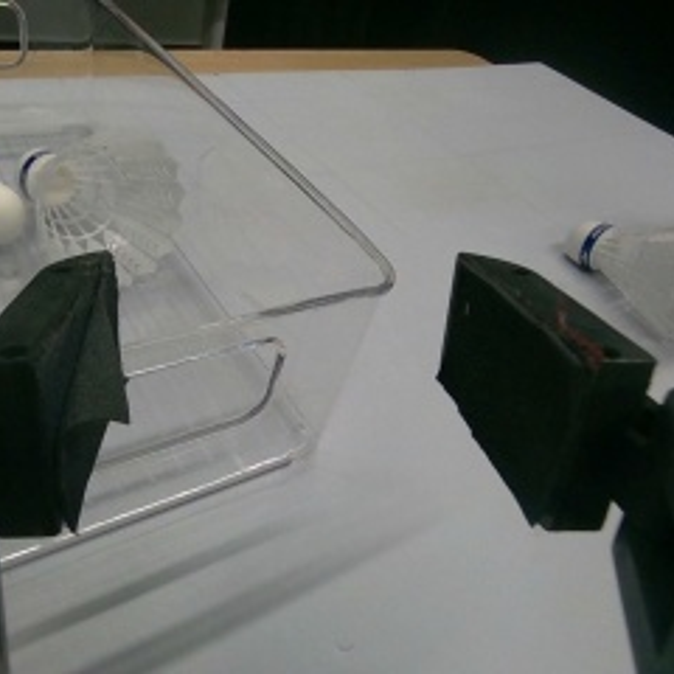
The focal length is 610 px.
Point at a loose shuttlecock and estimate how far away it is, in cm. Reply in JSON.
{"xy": [669, 259], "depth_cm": 29.4}
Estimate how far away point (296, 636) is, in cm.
16.6
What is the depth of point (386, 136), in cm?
44.7
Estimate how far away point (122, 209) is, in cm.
27.0
